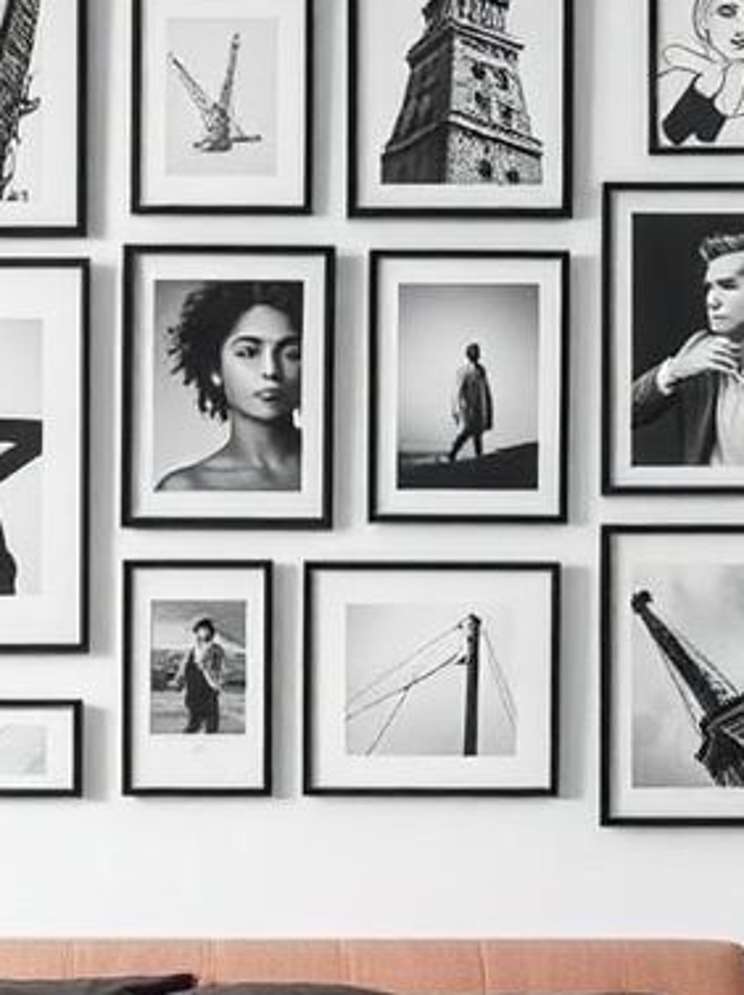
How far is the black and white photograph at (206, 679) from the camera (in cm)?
425.8
